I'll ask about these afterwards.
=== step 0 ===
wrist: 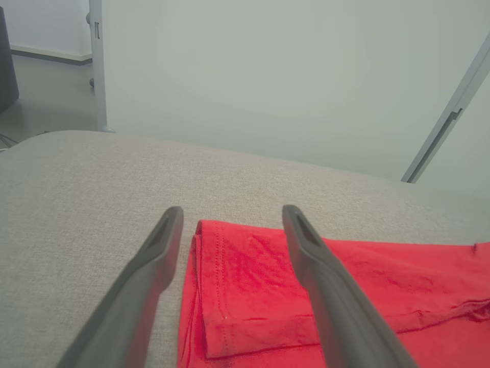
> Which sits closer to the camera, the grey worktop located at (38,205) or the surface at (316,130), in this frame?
The grey worktop located at (38,205)
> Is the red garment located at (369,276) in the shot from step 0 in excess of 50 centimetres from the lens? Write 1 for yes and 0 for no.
0
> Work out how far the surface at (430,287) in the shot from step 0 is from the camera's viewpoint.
23.0 centimetres
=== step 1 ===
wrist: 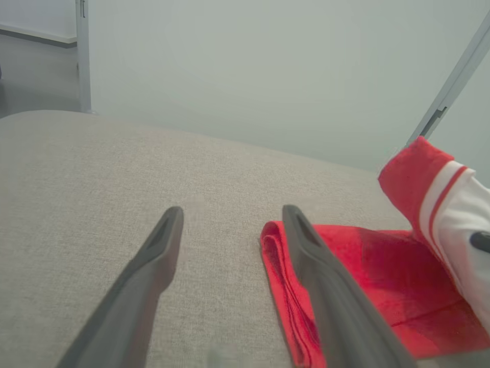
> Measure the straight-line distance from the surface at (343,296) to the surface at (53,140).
36.7 centimetres
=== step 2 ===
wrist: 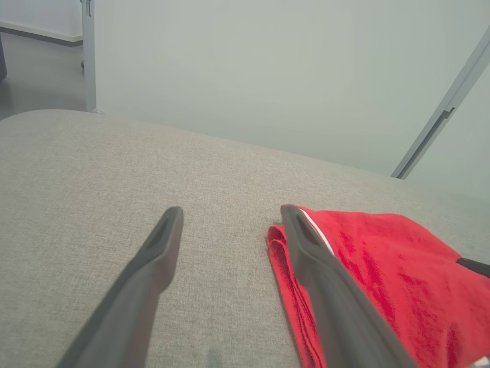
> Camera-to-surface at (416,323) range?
18.5 centimetres
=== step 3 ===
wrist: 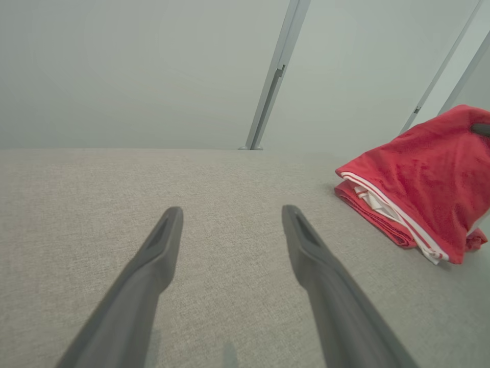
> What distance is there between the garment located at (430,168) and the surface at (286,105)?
55.7 centimetres
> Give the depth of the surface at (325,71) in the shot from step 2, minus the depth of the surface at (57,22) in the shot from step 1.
-130.9 centimetres
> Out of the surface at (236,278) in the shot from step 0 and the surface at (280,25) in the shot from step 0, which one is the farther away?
The surface at (280,25) in the shot from step 0
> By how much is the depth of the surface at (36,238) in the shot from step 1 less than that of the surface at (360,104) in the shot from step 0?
51.7 centimetres
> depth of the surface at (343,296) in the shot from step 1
6.5 centimetres
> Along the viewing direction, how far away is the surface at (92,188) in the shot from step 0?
27.8 centimetres
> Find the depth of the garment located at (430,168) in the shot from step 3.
33.4 centimetres
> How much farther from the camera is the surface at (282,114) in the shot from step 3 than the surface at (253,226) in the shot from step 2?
58.5 centimetres
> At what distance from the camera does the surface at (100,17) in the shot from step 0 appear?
56.5 centimetres
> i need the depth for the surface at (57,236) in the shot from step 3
18.0 centimetres
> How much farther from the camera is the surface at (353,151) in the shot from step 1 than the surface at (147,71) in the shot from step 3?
26.0 centimetres
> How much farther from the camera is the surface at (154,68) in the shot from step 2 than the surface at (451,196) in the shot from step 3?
32.3 centimetres
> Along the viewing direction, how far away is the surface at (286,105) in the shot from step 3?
82.7 centimetres
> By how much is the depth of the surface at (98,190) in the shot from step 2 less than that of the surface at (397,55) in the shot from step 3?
68.5 centimetres
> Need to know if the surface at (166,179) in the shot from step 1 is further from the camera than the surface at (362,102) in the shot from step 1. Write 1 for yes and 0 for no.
0
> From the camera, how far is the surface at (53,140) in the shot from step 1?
30.4 centimetres
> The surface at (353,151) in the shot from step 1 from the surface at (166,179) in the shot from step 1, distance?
67.9 centimetres
